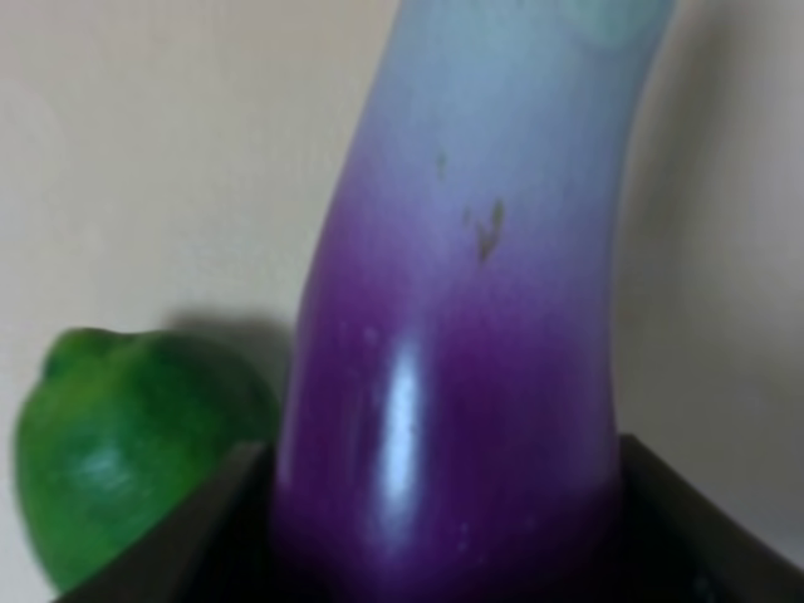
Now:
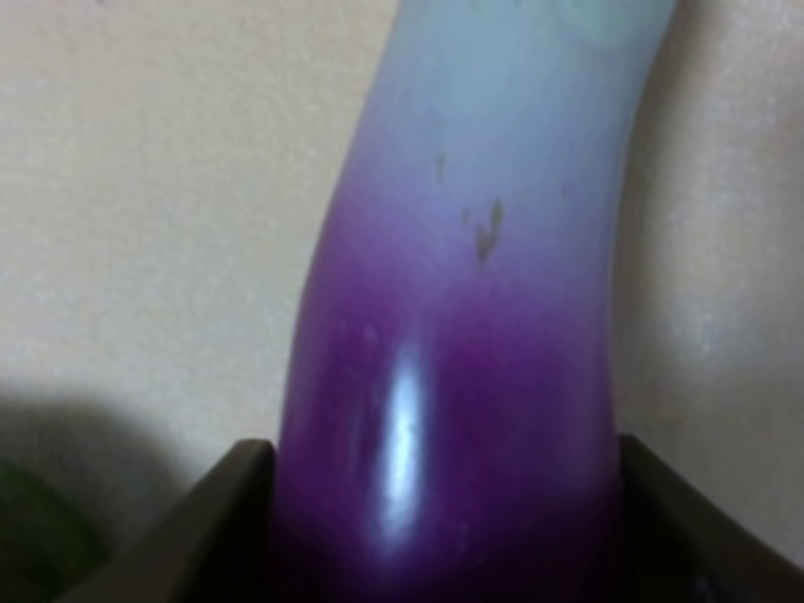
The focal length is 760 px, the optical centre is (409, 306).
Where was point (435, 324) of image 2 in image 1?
moved
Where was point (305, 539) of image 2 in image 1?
moved
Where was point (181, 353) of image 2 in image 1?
hidden
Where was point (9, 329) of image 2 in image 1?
[216, 270]
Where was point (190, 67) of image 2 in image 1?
[333, 106]
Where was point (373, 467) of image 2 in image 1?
moved
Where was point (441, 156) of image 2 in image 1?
moved
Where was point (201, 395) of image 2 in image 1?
hidden
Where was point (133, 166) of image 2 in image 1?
[297, 166]
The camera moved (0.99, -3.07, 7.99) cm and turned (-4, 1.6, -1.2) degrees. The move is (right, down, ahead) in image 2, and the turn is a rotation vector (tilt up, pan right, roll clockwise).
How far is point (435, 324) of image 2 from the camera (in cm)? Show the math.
Same point in image 1: it moved, so can't triangulate
Depth by eye ≈ 8.3 cm
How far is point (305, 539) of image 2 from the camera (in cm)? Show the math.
Same point in image 1: it moved, so can't triangulate
Depth by eye ≈ 8.7 cm
